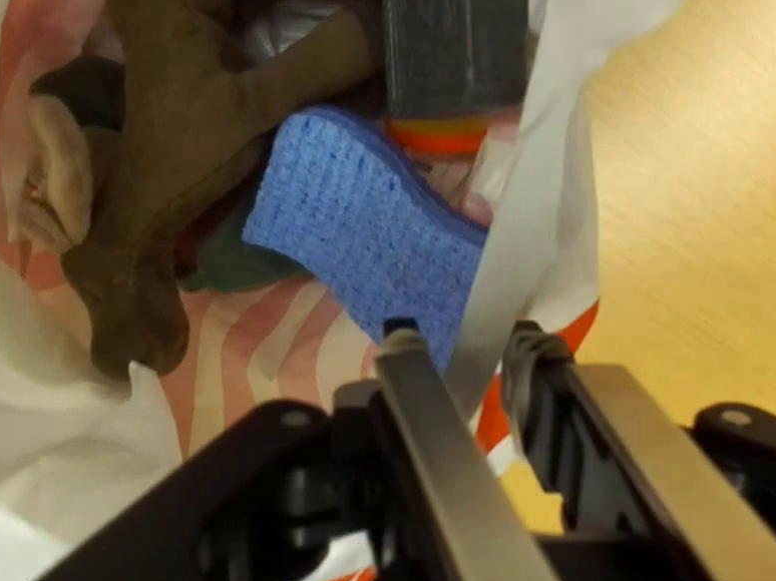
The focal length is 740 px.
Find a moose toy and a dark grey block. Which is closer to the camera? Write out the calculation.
Moose toy: at (176, 133), depth ≈ 28.5 cm
Dark grey block: at (458, 12), depth ≈ 25.9 cm
Compare the depths: 25.9 < 28.5
Answer: dark grey block
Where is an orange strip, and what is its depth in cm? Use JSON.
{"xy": [441, 137], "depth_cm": 30.2}
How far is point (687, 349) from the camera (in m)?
0.404
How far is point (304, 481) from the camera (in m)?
0.112
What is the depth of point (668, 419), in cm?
11.7
